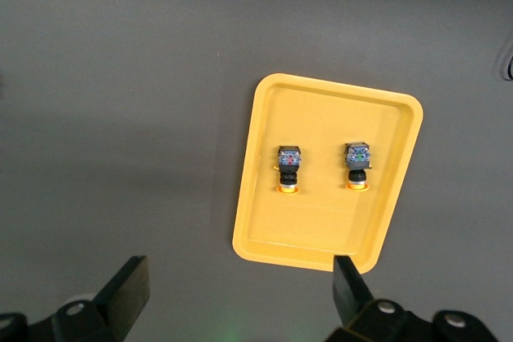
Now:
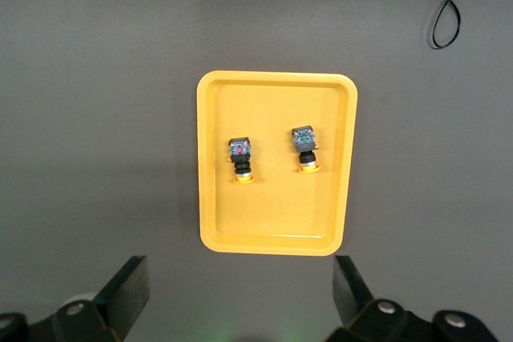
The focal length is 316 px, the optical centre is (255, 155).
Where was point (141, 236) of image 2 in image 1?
[165, 236]
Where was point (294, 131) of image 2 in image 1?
[349, 147]
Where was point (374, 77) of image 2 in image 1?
[439, 101]
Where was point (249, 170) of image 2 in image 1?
[295, 182]
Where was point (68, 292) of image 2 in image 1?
[76, 286]
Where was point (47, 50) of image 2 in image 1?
[88, 23]
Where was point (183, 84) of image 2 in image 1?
[238, 81]
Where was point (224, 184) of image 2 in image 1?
[264, 191]
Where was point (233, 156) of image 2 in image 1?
[281, 165]
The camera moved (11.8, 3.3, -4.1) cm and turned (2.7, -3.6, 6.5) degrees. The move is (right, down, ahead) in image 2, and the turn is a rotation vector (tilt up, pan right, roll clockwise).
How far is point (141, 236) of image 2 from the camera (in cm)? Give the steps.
Match in image 1: (165, 236)
Lens distortion: small
Corrected for the turn = (165, 236) rotated by (-2.7, 3.6, -6.5) degrees = (195, 259)
Parallax in x = 195 - 141 = 54 px
Pixels from centre = 195 - 255 = -60 px
Depth = (focal length * move right - pixels from centre * move ahead) / parallax = (316 * 11.8 - (-60) * (-4.1)) / 54 = (3728.8 - 246) / 54 = 3482.8 / 54 = 64.5 cm
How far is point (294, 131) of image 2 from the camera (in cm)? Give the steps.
Match in image 1: (349, 147)
Lens distortion: small
Corrected for the turn = (349, 147) rotated by (-2.7, 3.6, -6.5) degrees = (370, 150)
Parallax in x = 370 - 294 = 76 px
Pixels from centre = 370 - 255 = 115 px
Depth = (focal length * move right - pixels from centre * move ahead) / parallax = (316 * 11.8 - 115 * (-4.1)) / 76 = (3728.8 - (-471.5)) / 76 = 4200.3 / 76 = 55.3 cm
